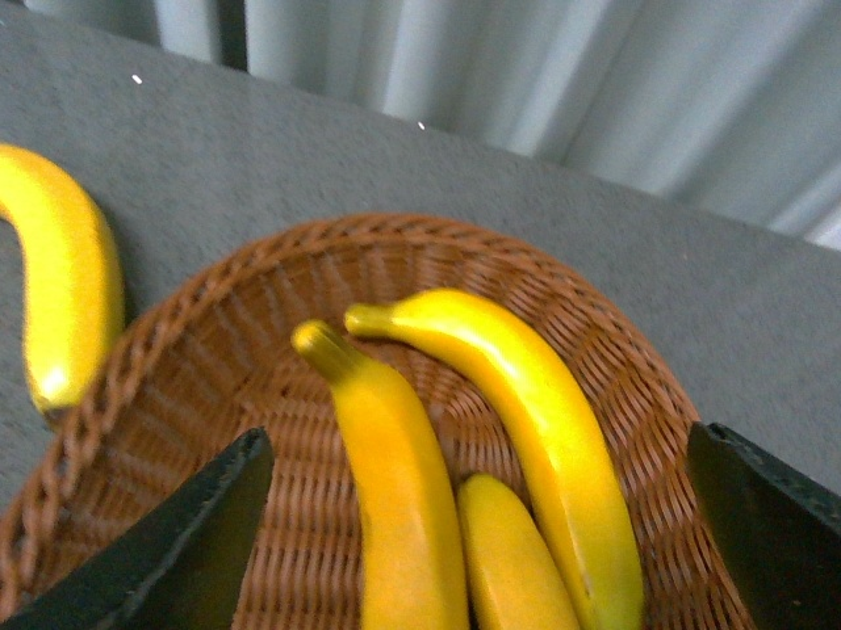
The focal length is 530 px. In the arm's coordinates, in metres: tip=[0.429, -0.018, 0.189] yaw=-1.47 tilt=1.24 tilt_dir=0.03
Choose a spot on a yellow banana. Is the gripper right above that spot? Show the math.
Yellow banana: at (71, 265)
Where the gripper would land: (377, 585)
Offset right in the image ≈ -0.153 m
Offset up in the image ≈ 0.129 m
Image right, in the arm's axes = (cos(yaw), sin(yaw)) = (cos(-1.47), sin(-1.47)) = (0.101, -0.995)
Image up, in the arm's axes = (-sin(yaw), cos(yaw)) = (0.995, 0.101)
Move = offset right · image right + offset up · image up = -0.153 · (0.101, -0.995) + 0.129 · (0.995, 0.101) = (0.113, 0.165) m
Target = tip + move = (0.429, -0.018) + (0.113, 0.165) = (0.542, 0.147) m
Length of the move = √(0.113² + 0.165²) = 0.200 m
Lined up (within 0.02 m)? 0.200 ≥ 0.02, so no
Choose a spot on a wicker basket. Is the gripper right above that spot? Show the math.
Wicker basket: at (205, 368)
Where the gripper would land: (377, 585)
Offset right in the image ≈ -0.079 m
Offset up in the image ≈ 0.082 m
Image right, in the arm's axes = (cos(yaw), sin(yaw)) = (cos(-1.47), sin(-1.47)) = (0.101, -0.995)
Image up, in the arm's axes = (-sin(yaw), cos(yaw)) = (0.995, 0.101)
Move = offset right · image right + offset up · image up = -0.079 · (0.101, -0.995) + 0.082 · (0.995, 0.101) = (0.074, 0.087) m
Target = tip + move = (0.429, -0.018) + (0.074, 0.087) = (0.503, 0.069) m
Length of the move = √(0.074² + 0.087²) = 0.114 m
Lined up (within 0.02 m)? 0.114 ≥ 0.02, so no
